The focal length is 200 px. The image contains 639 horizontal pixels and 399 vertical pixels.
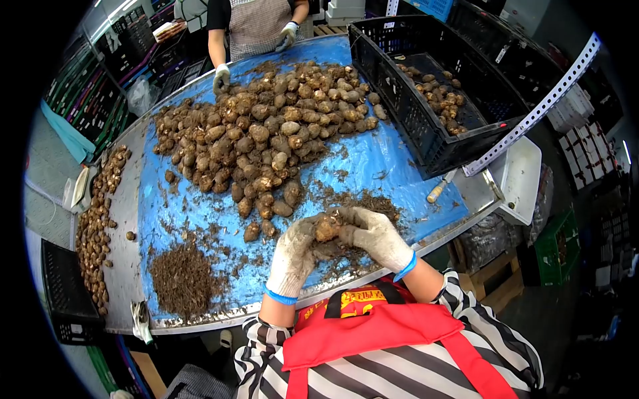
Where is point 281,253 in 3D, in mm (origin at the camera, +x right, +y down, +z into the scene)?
(-84, 84, 315)

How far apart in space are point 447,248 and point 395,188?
3.765 feet

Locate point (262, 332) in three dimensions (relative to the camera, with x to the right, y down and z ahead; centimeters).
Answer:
(-12.2, 22.4, 28.2)

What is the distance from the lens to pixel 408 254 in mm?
300

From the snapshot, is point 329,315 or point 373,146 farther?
point 373,146

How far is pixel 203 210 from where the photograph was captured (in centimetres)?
54.4

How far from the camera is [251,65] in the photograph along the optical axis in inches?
30.96

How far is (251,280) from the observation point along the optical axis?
0.486 meters

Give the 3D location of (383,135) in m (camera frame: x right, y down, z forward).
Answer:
(0.162, -0.215, 0.621)

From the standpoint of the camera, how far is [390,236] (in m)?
0.301

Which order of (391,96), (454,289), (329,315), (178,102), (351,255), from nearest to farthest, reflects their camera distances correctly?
(454,289) → (329,315) → (351,255) → (391,96) → (178,102)

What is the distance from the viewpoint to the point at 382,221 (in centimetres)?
31.4

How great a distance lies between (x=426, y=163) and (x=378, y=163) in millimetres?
144

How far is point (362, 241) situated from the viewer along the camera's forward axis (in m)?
0.301

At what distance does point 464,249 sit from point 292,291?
4.312ft

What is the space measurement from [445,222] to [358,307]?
1.219 ft

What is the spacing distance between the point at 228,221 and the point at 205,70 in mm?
1415

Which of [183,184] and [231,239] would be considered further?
[183,184]

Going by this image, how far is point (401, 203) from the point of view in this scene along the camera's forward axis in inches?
21.61

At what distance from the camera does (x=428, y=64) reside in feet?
2.228

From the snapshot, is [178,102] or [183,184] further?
[178,102]

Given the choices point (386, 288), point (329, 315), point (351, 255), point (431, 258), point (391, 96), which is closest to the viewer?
point (329, 315)

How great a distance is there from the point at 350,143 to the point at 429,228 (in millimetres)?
348
